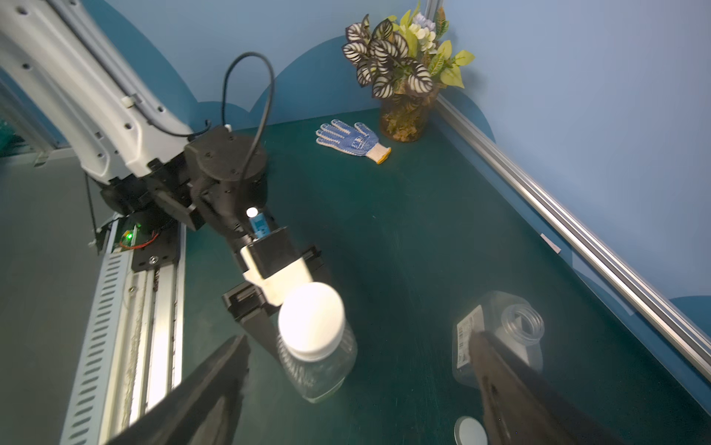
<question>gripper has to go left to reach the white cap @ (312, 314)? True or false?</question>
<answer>true</answer>
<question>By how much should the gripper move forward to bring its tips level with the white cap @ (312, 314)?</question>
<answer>42 millimeters</answer>
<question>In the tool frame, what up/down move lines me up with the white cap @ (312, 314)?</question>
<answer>down: 28 millimeters</answer>
